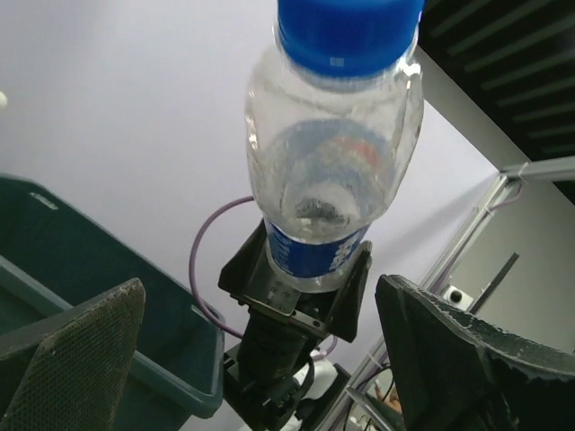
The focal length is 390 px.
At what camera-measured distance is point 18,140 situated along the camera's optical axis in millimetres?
705

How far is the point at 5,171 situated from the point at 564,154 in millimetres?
2761

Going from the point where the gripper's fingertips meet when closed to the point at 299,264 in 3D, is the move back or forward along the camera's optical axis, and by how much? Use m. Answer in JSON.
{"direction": "forward", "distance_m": 0.060}

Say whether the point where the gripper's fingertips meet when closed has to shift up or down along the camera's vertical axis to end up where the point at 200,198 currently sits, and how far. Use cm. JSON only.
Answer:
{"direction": "up", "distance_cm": 5.8}

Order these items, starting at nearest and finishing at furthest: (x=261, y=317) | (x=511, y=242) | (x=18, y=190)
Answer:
1. (x=261, y=317)
2. (x=18, y=190)
3. (x=511, y=242)

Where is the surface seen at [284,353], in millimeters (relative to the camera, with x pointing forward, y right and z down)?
(346, -3, 123)

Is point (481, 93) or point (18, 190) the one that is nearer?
point (18, 190)

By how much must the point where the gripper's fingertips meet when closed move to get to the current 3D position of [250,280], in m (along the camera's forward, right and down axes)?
(0.148, -0.021, 0.025)

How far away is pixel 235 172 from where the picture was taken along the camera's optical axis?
769 millimetres

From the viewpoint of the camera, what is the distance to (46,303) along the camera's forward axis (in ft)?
0.893

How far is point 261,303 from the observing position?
0.960 ft

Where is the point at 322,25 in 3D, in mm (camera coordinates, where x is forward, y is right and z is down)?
(73, 7, -36)

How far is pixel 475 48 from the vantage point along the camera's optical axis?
2146 millimetres

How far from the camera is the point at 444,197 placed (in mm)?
828

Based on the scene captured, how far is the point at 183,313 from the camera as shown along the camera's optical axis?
1.786 ft

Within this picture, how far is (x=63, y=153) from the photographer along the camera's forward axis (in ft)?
2.359

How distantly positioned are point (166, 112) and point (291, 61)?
0.719m

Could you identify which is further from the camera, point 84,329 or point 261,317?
point 261,317

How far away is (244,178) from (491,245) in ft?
7.816

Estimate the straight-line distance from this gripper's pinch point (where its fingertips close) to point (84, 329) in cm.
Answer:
6.6

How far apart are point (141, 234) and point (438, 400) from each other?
28.58 inches

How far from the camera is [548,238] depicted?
9.009ft

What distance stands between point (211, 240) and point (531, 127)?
7.705 ft

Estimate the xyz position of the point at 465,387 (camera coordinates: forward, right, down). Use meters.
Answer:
(0.081, 0.038, 0.036)

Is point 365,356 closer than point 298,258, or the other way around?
point 298,258

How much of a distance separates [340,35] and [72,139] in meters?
0.776

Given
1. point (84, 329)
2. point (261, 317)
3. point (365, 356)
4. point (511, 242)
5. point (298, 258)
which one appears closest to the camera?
point (84, 329)
